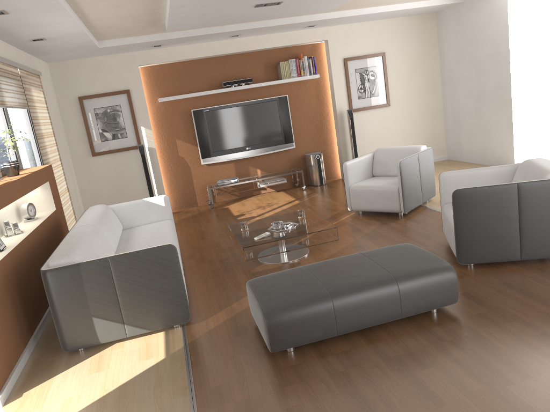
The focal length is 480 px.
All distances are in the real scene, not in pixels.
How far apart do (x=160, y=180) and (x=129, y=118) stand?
3.42ft

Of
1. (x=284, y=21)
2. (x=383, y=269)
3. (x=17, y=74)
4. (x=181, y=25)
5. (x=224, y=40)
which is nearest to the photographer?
(x=383, y=269)

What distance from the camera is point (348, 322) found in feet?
9.53

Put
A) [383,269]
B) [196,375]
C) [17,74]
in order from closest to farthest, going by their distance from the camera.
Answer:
[196,375] < [383,269] < [17,74]

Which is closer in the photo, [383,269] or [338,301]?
[338,301]

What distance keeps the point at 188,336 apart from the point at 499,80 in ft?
19.3

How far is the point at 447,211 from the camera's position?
4.08 m

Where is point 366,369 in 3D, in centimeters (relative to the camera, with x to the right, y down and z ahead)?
(51, 91, 265)

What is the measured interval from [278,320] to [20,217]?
3230 millimetres

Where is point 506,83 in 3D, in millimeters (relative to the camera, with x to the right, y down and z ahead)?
(3286, -1744, 6768)

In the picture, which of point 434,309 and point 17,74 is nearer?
point 434,309

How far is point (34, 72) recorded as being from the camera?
18.8 ft

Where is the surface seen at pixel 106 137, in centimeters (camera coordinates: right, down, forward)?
(-252, -103, 714)

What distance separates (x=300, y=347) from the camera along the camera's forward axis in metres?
2.98

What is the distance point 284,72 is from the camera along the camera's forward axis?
25.1ft

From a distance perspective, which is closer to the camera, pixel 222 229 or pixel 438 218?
pixel 438 218

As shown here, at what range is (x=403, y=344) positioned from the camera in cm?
284

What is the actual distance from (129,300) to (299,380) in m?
1.38

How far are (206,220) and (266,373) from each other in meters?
4.22

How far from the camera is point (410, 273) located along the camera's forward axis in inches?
119

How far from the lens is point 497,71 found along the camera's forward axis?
22.6 ft

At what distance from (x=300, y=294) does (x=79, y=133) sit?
5365 millimetres

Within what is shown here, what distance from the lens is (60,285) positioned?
321 cm
